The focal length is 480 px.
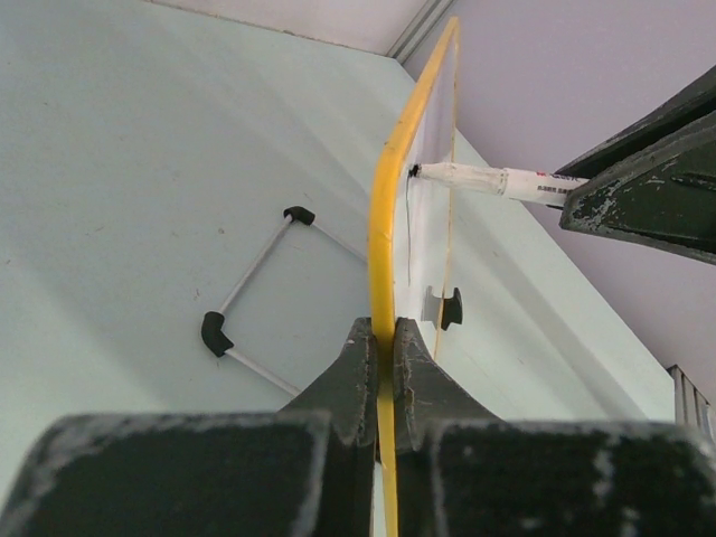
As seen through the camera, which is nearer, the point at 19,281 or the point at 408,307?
the point at 408,307

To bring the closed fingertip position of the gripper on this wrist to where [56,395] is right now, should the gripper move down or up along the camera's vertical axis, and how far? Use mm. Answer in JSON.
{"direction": "down", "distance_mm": 36}

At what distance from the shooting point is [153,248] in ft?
0.96

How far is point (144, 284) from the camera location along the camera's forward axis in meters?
0.28

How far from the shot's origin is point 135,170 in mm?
323

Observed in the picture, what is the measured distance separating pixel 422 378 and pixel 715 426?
0.85m

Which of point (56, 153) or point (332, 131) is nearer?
point (56, 153)

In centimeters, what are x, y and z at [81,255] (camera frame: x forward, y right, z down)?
(26.4, -14.5, -0.7)

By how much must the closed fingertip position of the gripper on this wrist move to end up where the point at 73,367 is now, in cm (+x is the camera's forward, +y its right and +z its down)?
(7.9, -13.9, 2.6)

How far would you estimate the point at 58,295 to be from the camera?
24.4 centimetres

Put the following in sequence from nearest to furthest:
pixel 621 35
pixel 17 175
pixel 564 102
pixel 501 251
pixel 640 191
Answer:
pixel 640 191
pixel 17 175
pixel 501 251
pixel 621 35
pixel 564 102

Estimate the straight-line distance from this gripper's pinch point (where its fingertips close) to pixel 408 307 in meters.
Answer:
0.02

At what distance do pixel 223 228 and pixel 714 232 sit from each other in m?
0.28

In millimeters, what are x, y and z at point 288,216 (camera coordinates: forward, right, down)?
(383, -54, -41)

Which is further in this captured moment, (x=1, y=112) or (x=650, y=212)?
(x=1, y=112)

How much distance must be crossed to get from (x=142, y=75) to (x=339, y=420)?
1.291 feet

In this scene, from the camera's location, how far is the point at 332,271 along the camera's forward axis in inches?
14.88

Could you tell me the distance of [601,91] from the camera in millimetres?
711

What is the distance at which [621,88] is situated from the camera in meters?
0.70

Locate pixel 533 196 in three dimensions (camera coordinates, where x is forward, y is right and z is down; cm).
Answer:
(15.3, 5.7, -2.4)

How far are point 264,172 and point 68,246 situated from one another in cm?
17.4

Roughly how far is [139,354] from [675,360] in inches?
32.48

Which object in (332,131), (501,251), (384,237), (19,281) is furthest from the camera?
(501,251)

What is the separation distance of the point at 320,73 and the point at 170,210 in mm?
358

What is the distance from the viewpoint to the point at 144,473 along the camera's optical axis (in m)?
0.03

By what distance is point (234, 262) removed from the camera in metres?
0.32

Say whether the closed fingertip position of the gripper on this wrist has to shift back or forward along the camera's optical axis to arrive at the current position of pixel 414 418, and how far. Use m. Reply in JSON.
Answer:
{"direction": "back", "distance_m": 0.075}
